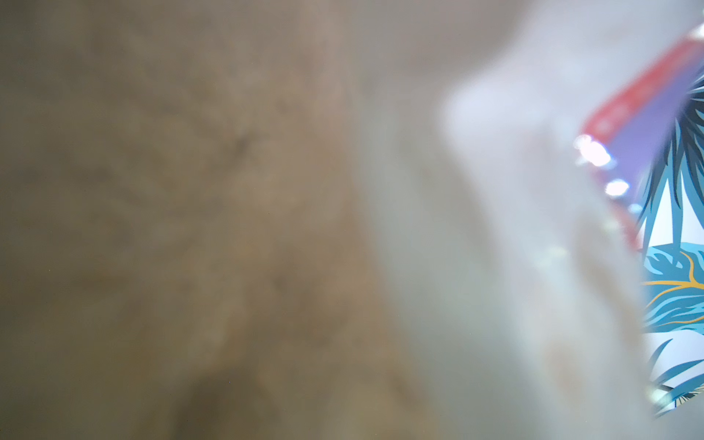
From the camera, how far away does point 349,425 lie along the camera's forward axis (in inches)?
2.54

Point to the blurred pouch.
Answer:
[543,220]

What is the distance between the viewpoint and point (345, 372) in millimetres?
100

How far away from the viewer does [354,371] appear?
0.321ft

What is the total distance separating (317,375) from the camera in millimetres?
93

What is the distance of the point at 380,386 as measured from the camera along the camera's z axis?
111mm
